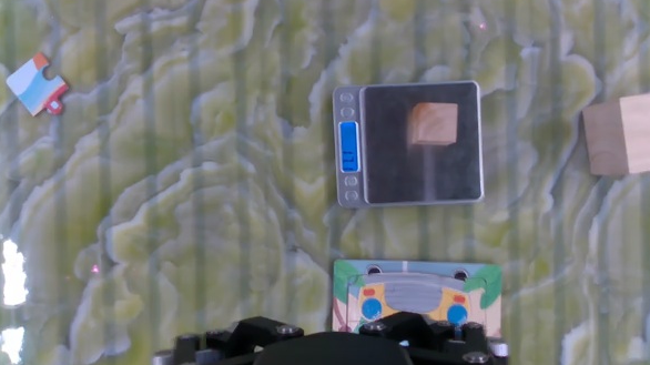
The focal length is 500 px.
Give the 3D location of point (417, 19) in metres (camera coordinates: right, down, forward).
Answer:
(0.082, -0.144, 0.447)

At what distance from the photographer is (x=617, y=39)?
1.461 ft

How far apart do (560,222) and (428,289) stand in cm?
13.3

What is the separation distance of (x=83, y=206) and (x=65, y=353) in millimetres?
131

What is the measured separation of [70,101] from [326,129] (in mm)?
226

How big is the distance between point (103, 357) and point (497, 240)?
1.201 ft

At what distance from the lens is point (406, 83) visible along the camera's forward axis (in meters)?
0.43

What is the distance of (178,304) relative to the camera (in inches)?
17.61

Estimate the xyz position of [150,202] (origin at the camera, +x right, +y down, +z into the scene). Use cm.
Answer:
(-15.5, 1.8, 44.8)

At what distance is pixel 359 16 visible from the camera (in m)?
0.45

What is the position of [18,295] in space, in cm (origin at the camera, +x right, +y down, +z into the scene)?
(-27.2, 10.0, 44.8)

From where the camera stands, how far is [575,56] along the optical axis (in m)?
0.45

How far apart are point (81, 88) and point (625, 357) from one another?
0.54 m

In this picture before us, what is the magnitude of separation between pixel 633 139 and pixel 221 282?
1.182 ft

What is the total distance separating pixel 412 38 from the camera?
17.58 inches

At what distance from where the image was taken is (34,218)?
1.471ft

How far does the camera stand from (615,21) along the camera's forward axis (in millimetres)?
445

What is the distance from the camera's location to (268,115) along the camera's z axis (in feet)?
1.47
